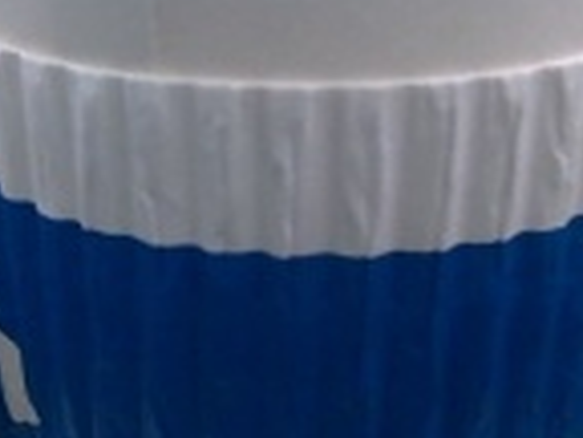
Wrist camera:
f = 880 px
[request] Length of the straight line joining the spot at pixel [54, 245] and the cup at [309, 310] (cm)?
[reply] approximately 1.9 cm
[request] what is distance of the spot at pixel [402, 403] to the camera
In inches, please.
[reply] approximately 2.5 in
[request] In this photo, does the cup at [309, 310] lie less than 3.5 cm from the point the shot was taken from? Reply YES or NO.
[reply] NO
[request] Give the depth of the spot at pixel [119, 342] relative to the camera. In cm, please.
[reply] approximately 6.3 cm
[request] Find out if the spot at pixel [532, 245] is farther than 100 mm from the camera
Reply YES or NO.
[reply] NO
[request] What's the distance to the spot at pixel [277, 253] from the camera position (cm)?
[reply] approximately 5.8 cm
